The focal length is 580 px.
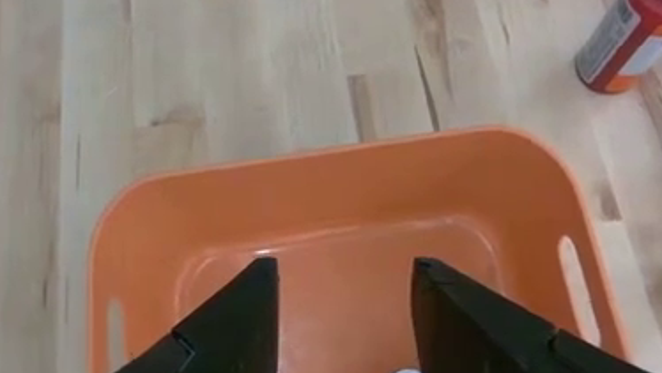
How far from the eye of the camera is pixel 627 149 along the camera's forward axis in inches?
12.99

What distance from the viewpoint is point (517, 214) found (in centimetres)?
28.2

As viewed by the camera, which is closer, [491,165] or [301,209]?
[491,165]

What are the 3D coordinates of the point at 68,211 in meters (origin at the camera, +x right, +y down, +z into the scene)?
(-0.152, 0.014, 0.326)

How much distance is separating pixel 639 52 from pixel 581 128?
0.051 meters

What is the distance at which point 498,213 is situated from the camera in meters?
0.296

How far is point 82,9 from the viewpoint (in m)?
0.374

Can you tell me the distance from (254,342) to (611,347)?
0.644ft

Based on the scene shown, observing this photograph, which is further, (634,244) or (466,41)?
(466,41)

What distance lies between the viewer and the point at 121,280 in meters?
0.252

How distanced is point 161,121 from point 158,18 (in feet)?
0.245

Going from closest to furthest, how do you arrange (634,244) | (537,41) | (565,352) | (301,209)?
(565,352) < (301,209) < (634,244) < (537,41)

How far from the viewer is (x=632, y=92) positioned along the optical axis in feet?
1.121

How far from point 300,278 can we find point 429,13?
7.27 inches

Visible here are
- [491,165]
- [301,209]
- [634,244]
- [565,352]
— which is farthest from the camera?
[634,244]

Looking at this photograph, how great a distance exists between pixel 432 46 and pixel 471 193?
110 mm

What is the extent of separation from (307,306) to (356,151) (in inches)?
3.83

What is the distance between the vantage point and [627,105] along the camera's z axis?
33.9cm

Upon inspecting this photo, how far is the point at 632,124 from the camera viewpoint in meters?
0.335

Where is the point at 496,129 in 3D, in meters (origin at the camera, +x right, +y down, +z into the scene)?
(0.069, -0.024, 0.246)

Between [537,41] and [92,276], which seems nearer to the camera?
[92,276]

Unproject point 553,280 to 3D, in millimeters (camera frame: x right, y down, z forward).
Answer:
(99, 42, 264)

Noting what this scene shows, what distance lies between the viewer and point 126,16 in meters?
0.371
